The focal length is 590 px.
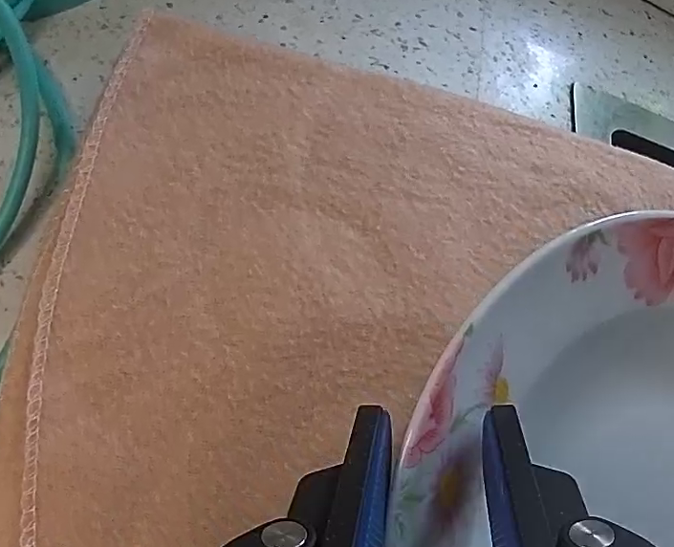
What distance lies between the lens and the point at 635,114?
0.819ft

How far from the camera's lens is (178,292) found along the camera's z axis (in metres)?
0.14

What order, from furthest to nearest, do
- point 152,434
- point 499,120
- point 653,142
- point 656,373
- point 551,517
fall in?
point 653,142 → point 499,120 → point 656,373 → point 152,434 → point 551,517

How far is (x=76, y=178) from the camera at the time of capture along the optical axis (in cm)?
14.2

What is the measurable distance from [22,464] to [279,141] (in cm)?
11.0

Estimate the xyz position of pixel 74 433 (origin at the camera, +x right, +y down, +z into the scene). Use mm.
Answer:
(-63, 37, 125)

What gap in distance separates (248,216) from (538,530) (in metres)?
0.11

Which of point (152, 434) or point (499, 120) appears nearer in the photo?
point (152, 434)

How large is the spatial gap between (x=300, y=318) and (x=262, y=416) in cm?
2.7

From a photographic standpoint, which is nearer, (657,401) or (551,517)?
(551,517)

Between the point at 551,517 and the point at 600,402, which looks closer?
the point at 551,517

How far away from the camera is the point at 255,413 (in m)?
0.14

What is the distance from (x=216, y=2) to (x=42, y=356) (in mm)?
162

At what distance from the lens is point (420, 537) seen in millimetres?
109

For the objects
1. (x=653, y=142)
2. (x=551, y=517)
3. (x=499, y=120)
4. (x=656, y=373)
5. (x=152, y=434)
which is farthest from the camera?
(x=653, y=142)

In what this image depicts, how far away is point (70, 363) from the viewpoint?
12.9 centimetres

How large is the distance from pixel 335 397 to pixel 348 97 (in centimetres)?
9.1

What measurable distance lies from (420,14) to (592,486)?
0.20 m

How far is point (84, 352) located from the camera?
132 millimetres

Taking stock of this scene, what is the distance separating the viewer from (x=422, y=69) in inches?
9.10

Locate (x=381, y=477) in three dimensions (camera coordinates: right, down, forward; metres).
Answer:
(0.007, 0.036, 0.098)

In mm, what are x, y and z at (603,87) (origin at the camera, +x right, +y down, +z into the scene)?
(127, -91, 254)

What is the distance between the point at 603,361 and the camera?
0.15 metres
